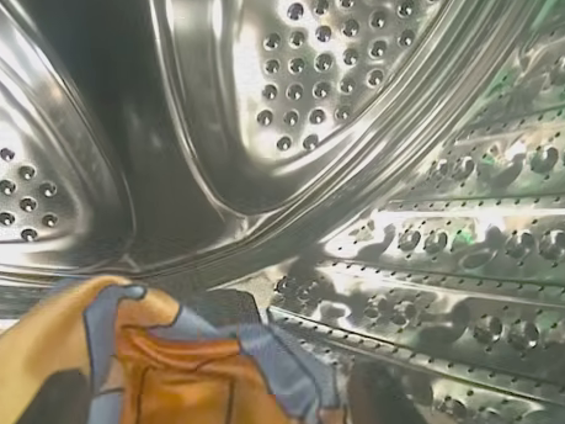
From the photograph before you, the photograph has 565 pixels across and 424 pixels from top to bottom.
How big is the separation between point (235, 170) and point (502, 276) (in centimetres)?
16.9

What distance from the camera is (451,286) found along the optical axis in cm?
31.4

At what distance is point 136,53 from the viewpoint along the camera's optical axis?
0.318 meters

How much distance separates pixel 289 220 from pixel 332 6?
0.128 meters

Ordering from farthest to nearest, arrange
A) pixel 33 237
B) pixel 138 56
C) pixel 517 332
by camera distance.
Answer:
pixel 33 237, pixel 138 56, pixel 517 332

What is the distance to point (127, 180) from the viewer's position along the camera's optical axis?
362 millimetres

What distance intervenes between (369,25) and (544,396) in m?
0.222

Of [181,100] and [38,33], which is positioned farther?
[181,100]

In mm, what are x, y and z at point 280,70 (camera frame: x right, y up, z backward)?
(-2, 79, -365)

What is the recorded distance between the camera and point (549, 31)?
0.336 m

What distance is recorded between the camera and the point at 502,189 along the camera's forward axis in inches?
12.70

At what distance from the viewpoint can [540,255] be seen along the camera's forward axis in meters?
0.288

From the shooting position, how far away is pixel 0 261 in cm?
36.6

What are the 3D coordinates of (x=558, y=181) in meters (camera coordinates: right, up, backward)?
(0.129, 0.013, -0.299)

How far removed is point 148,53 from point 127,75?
0.053 feet

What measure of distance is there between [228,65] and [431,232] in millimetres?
144

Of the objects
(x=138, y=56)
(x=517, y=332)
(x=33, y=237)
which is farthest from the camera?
(x=33, y=237)

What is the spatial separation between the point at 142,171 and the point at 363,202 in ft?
0.455

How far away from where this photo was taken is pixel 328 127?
391 millimetres

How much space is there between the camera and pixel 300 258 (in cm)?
39.6

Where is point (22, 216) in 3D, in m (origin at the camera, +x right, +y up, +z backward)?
(-0.159, -0.002, -0.363)

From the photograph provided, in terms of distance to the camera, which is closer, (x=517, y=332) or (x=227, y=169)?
(x=517, y=332)

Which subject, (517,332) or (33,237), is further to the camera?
(33,237)
